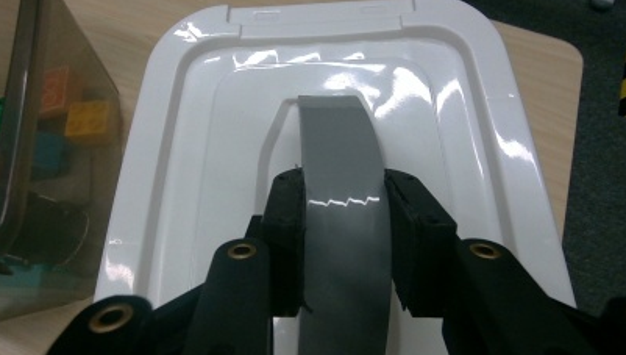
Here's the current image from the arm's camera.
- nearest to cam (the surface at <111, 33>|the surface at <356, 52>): The surface at <356, 52>.
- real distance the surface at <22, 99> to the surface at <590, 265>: 119.8 cm.
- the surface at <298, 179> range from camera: 9.9 cm.
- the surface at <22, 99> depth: 15.2 cm.
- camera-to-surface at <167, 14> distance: 36.1 cm.
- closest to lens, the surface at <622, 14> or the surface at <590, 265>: The surface at <590, 265>.
